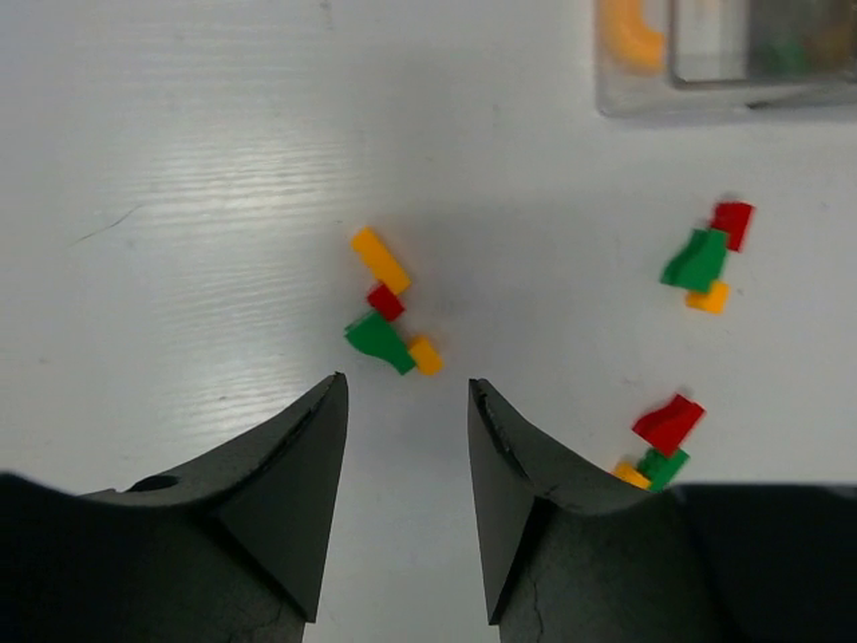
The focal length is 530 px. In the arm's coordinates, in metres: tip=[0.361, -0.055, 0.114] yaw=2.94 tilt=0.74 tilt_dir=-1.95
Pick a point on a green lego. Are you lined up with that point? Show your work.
Green lego: pixel (370, 334)
Going straight down, the gripper lands at: (384, 332)
Gap right in the image ≈ -0.006 m
Gap up in the image ≈ 0.000 m
Image right, in the arm's axes = (cos(yaw), sin(yaw)) = (cos(2.94), sin(2.94)) = (-0.980, 0.200)
Image up, in the arm's axes = (-sin(yaw), cos(yaw)) = (-0.200, -0.980)
Move = gap right × image right + gap up × image up = -0.006 × (-0.980, 0.200) + 0.000 × (-0.200, -0.980) = (0.006, -0.001) m
Target = tip + move = (0.361, -0.055) + (0.006, -0.001) = (0.367, -0.056) m
Length of the move = √(0.006² + (-0.001)²) = 0.006 m
Lined up (within 0.02 m)? 0.006 < 0.02, so yes
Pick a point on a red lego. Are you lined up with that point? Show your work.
Red lego: pixel (382, 300)
Going straight down, the gripper lands at: (384, 332)
Gap right in the image ≈ -0.001 m
Gap up in the image ≈ 0.015 m
Image right, in the arm's axes = (cos(yaw), sin(yaw)) = (cos(2.94), sin(2.94)) = (-0.980, 0.200)
Image up, in the arm's axes = (-sin(yaw), cos(yaw)) = (-0.200, -0.980)
Move = gap right × image right + gap up × image up = -0.001 × (-0.980, 0.200) + 0.015 × (-0.200, -0.980) = (-0.002, -0.015) m
Target = tip + move = (0.361, -0.055) + (-0.002, -0.015) = (0.359, -0.070) m
Length of the move = √((-0.002)² + (-0.015)²) = 0.015 m
Lined up (within 0.02 m)? 0.015 < 0.02, so yes
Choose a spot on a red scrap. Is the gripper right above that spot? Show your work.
Red scrap: pixel (733, 215)
Going straight down, the gripper lands at: (384, 332)
Gap right in the image ≈ 0.173 m
Gap up in the image ≈ 0.057 m
Image right, in the arm's axes = (cos(yaw), sin(yaw)) = (cos(2.94), sin(2.94)) = (-0.980, 0.200)
Image up, in the arm's axes = (-sin(yaw), cos(yaw)) = (-0.200, -0.980)
Move = gap right × image right + gap up × image up = 0.173 × (-0.980, 0.200) + 0.057 × (-0.200, -0.980) = (-0.181, -0.021) m
Target = tip + move = (0.361, -0.055) + (-0.181, -0.021) = (0.180, -0.076) m
Length of the move = √((-0.181)² + (-0.021)²) = 0.182 m
Lined up (within 0.02 m)? 0.182 ≥ 0.02, so no
